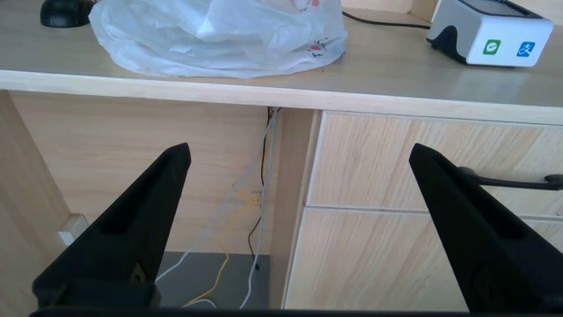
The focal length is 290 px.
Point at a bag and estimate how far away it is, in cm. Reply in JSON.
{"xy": [241, 39], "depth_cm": 25.2}
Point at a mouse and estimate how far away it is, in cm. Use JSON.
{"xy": [65, 13], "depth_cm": 36.3}
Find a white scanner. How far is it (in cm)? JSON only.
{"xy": [487, 32], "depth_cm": 32.0}
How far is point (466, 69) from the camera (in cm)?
34.2
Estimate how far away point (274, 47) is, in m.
0.27
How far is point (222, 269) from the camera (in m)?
1.15
